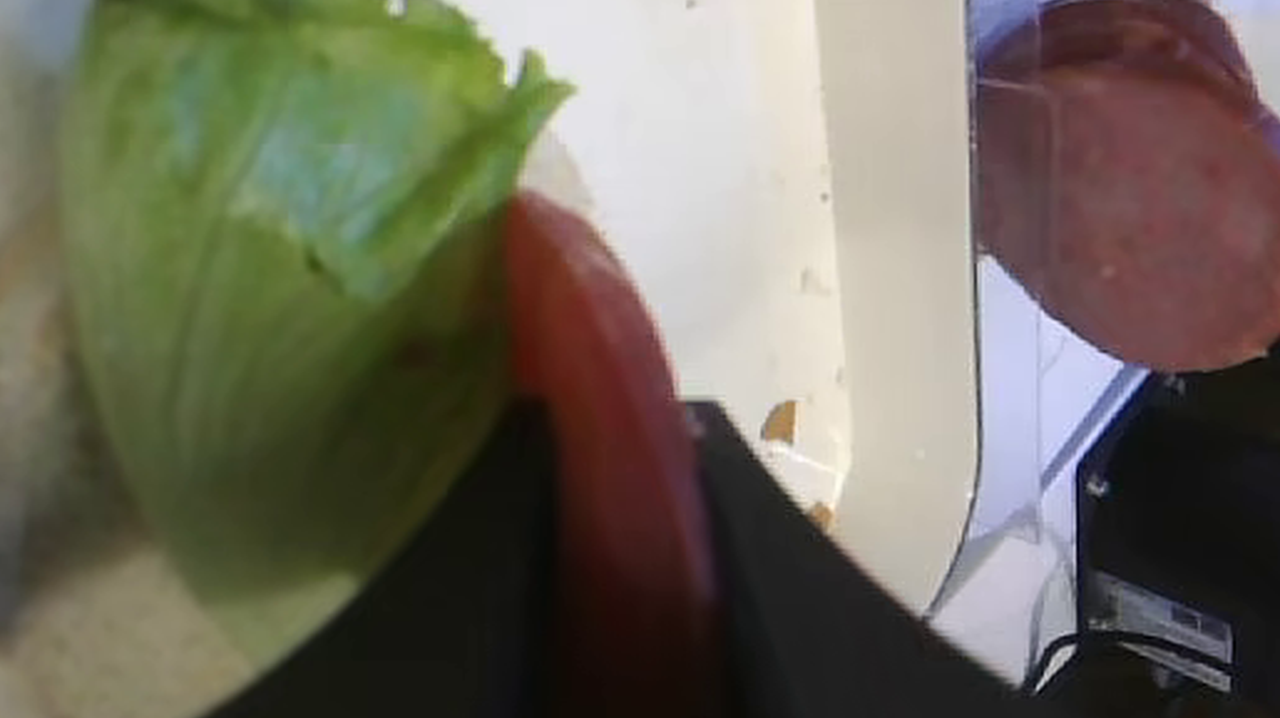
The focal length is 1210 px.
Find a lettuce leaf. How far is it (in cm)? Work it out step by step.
Position in the image: (272, 291)
Edge pixels: (66, 264), (503, 360)
Span in pixels = √((503 − 66)² + (360 − 264)²) = 447 px
Physical span ≈ 4.2 cm
Distance from the camera = focal length × physical span / span in pixels = 1210 × 4.2 / 447 = 11.4 cm
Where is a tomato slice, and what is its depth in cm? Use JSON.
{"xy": [602, 490], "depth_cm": 9.5}
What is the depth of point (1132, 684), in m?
0.51
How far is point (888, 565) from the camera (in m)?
0.25
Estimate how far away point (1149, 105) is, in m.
0.22
